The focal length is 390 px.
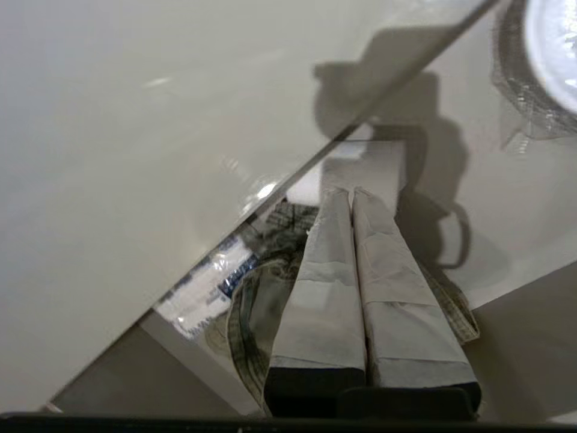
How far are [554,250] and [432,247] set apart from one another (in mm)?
115

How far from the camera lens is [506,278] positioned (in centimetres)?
38.8

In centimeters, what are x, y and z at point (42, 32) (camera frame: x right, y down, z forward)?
(-16.1, -12.1, 26.6)

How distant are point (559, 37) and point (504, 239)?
19.8 centimetres

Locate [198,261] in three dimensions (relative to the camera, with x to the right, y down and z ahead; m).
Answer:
(-0.071, 0.036, 0.314)

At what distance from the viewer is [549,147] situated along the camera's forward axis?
31.9 centimetres

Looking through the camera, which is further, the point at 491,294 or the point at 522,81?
the point at 491,294

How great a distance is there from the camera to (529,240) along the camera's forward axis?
1.190ft

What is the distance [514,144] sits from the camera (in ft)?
1.073

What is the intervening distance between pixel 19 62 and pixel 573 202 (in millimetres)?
458

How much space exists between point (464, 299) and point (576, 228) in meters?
0.132

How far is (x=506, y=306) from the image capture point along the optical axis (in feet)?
1.274

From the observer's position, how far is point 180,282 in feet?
1.106

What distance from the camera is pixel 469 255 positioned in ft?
1.285

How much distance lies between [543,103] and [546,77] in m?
0.067

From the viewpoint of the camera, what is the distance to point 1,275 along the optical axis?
1.373 feet

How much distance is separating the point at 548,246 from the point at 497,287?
2.62 inches

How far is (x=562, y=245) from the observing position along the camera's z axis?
35.4cm

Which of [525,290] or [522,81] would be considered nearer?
[522,81]

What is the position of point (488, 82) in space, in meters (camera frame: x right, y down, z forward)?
(0.166, -0.112, 0.312)
